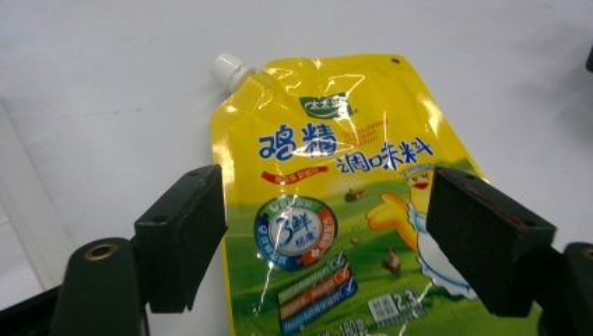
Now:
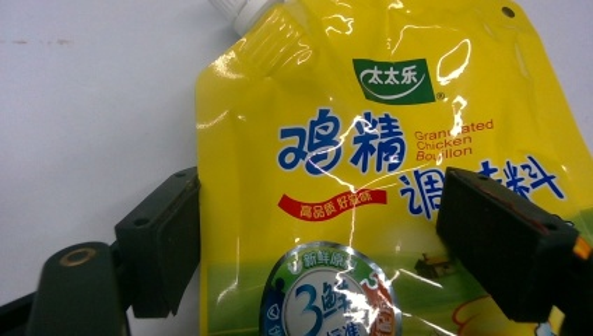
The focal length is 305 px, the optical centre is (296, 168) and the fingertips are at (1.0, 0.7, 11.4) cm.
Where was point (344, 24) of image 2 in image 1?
[292, 80]
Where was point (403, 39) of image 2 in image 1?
[330, 84]
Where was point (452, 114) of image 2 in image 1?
[364, 120]
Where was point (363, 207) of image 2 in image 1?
[313, 175]
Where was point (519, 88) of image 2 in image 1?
[405, 101]
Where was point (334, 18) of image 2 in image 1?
[285, 78]
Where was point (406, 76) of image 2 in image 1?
[334, 103]
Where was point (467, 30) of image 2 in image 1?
[369, 73]
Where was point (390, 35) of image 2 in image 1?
[321, 83]
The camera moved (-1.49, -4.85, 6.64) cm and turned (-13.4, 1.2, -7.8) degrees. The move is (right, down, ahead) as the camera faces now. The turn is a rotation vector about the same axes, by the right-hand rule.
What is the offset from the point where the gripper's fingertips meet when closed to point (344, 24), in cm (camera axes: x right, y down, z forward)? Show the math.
Match in image 1: (292, 80)
Lens distortion: small
With the camera's turn undone = (292, 80) rotated by (13.4, -1.2, 7.8) degrees = (303, -4)
Parallax in x = 303 - 344 = -41 px
Pixels from centre = 303 - 296 = 7 px
Depth = (focal length * move right - pixels from centre * move ahead) / parallax = (305 * (-1.49) - 7 * 6.64) / (-41) = (-454.45 - 46.48) / (-41) = -500.93 / (-41) = 12.2 cm
Right of the camera = (x - centre x) * depth / focal length = (344 - 296) * 12.2 / 305 = 1.9 cm
Down from the camera = (y - centre y) * depth / focal length = (24 - 168) * 12.2 / 305 = -5.8 cm
From the fingertips = (right, down, depth) - fingertips = (1.9, -5.8, 12.2) - (1.0, 0.7, 11.4) = (0.9, -6.5, 0.8) cm
Between the fingers? no
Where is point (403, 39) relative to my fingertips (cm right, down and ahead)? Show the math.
Match in image 1: (330, 84)
Lens distortion: small
With the camera's turn undone = (330, 84) rotated by (13.4, -1.2, 7.8) degrees = (344, 7)
Parallax in x = 344 - 403 = -59 px
Pixels from centre = 344 - 296 = 48 px
Depth = (focal length * move right - pixels from centre * move ahead) / parallax = (305 * (-1.49) - 48 * 6.64) / (-59) = (-454.45 - 318.72) / (-59) = -773.17 / (-59) = 13.1 cm
Right of the camera = (x - centre x) * depth / focal length = (403 - 296) * 13.1 / 305 = 4.6 cm
Down from the camera = (y - centre y) * depth / focal length = (39 - 168) * 13.1 / 305 = -5.5 cm
From the fingertips = (right, down, depth) - fingertips = (4.6, -5.5, 13.1) - (1.0, 0.7, 11.4) = (3.6, -6.2, 1.7) cm
Between the fingers? no
